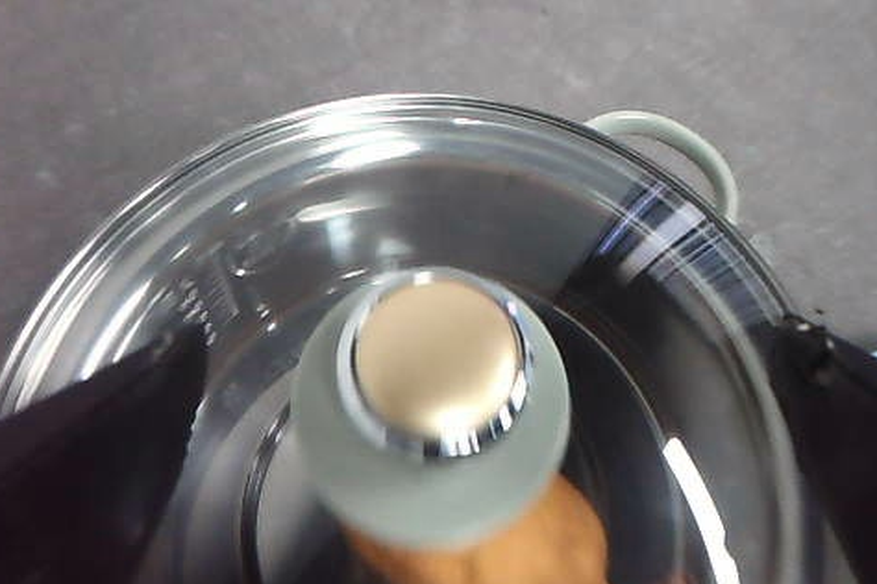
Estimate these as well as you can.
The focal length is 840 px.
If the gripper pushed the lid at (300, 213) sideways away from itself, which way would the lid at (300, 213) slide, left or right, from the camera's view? left
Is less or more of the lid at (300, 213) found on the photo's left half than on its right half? more
